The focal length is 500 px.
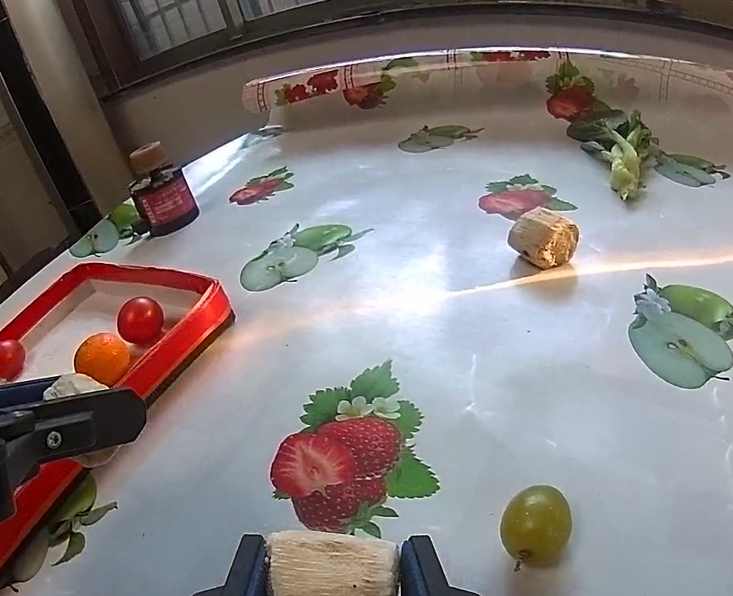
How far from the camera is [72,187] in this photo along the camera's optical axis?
177.4cm

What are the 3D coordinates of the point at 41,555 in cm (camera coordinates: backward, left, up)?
(-19.0, 16.6, -12.2)

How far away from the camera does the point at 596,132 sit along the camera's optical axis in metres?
0.452

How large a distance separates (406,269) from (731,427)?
0.213 m

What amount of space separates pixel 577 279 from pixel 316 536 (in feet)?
0.776

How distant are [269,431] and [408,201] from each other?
9.51 inches

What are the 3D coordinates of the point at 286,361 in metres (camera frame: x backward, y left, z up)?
(-0.272, 0.044, -0.034)

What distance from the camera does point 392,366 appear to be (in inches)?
9.87

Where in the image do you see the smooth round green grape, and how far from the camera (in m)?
(536, 524), 0.146 m

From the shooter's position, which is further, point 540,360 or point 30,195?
point 30,195

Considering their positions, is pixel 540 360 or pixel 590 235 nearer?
pixel 540 360

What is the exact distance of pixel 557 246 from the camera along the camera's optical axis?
28.3cm

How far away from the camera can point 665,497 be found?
0.530ft

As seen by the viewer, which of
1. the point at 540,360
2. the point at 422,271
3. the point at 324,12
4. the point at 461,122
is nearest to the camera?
the point at 540,360

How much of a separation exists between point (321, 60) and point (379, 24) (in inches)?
9.45

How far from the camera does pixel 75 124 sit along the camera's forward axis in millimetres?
1699

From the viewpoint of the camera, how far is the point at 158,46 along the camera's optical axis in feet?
6.405

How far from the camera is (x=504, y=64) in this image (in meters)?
0.553
